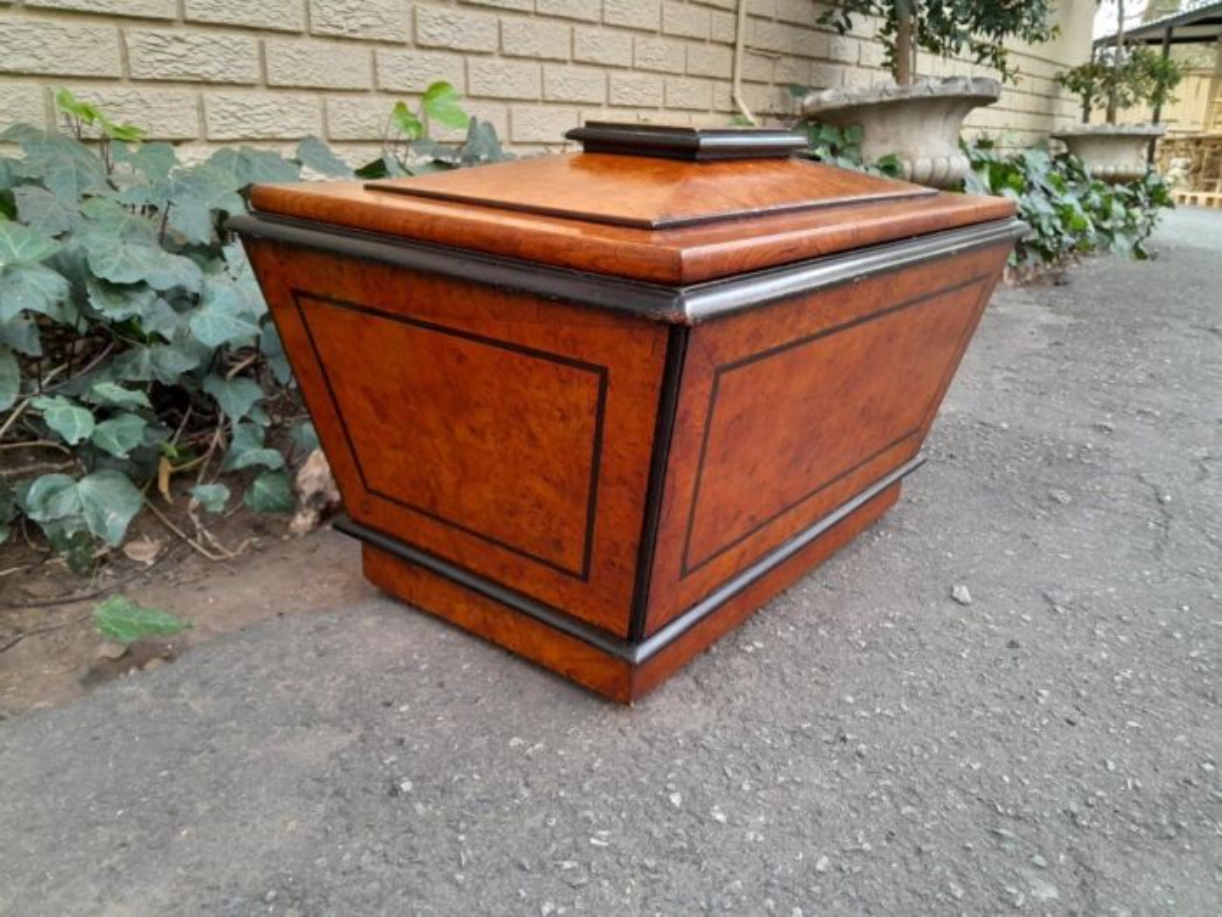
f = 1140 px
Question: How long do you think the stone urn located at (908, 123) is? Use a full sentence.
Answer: The true length of the stone urn located at (908, 123), not its pixel size, is 0.52 m.

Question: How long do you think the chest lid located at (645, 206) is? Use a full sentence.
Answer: The true length of the chest lid located at (645, 206), not its pixel size, is 0.77 m.

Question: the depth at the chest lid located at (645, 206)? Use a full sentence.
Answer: The distance from the camera to the chest lid located at (645, 206) comes out to 1.07 m.

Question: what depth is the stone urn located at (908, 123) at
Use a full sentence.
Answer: The range from the camera to the stone urn located at (908, 123) is 3.13 m.

